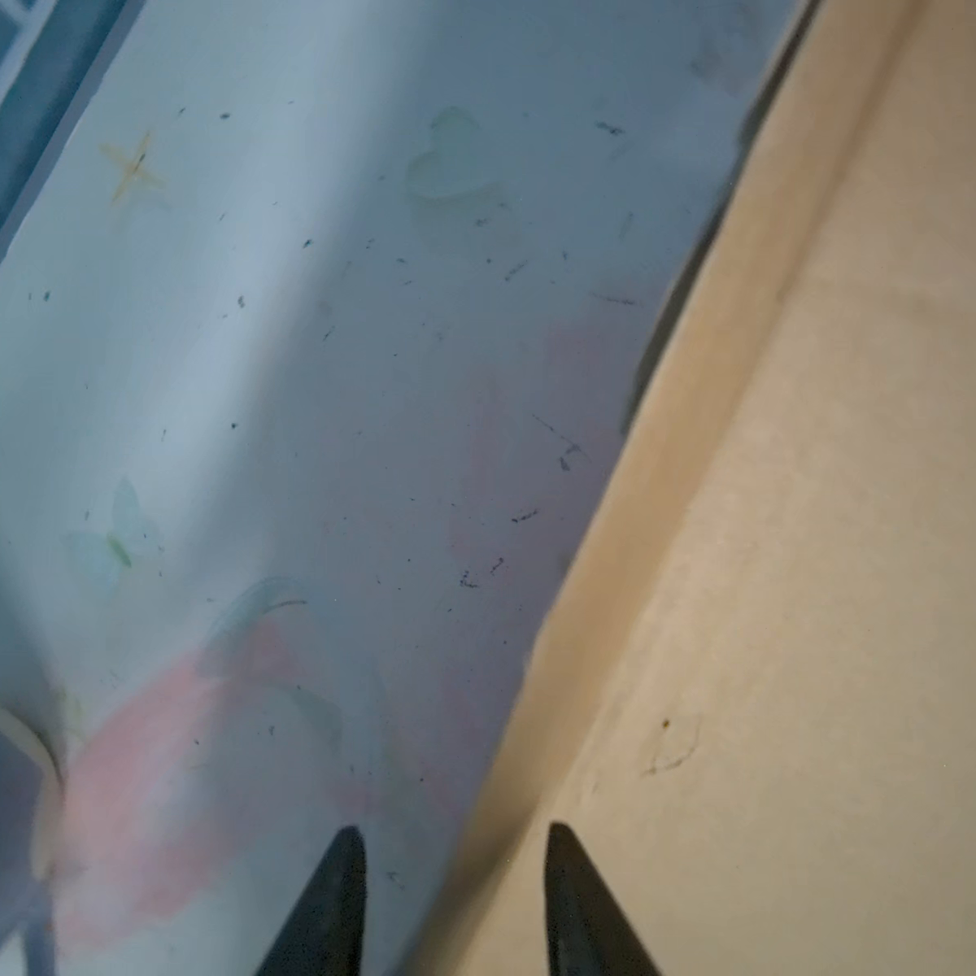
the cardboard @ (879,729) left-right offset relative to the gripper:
right 12.2 cm
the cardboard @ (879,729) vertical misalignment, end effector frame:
down 2.7 cm
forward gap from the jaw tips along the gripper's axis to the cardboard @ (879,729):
5.1 cm
